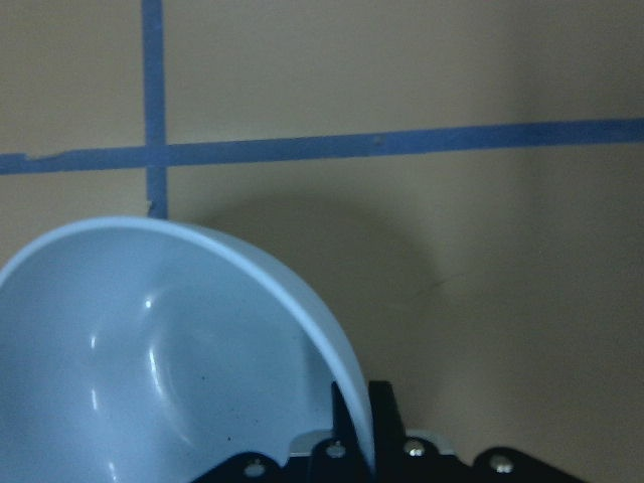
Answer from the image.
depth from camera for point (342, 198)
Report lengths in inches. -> 8.2 in.
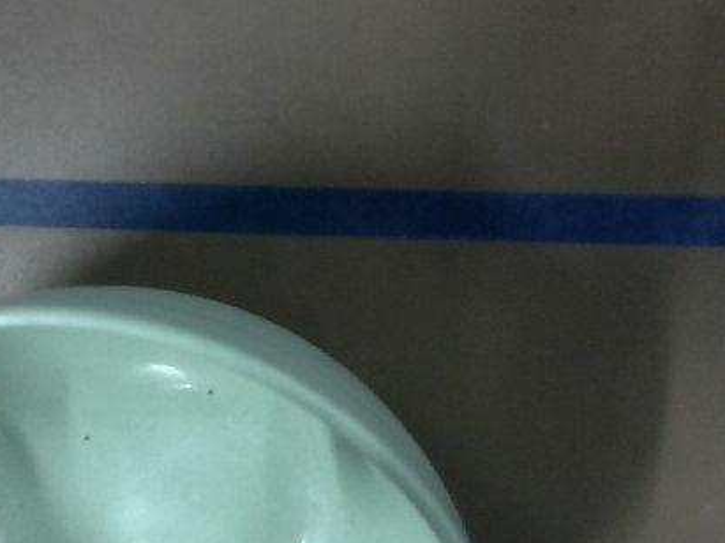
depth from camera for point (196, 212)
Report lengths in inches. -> 6.5 in.
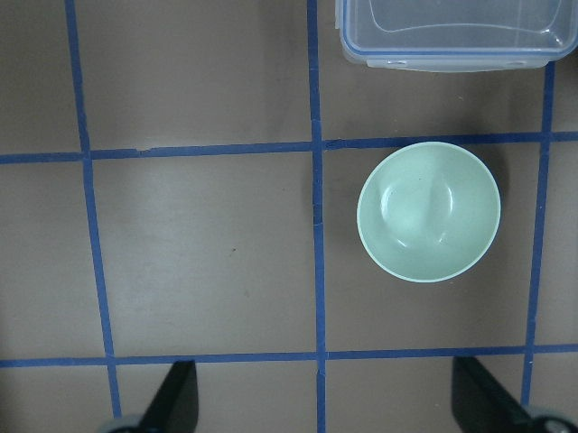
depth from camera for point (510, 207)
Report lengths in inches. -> 17.6 in.
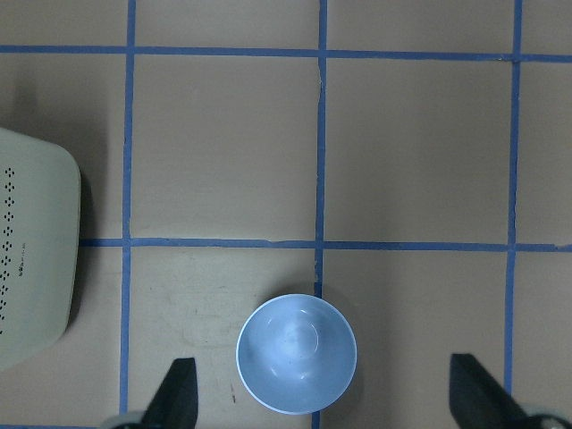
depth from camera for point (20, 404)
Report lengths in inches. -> 20.4 in.
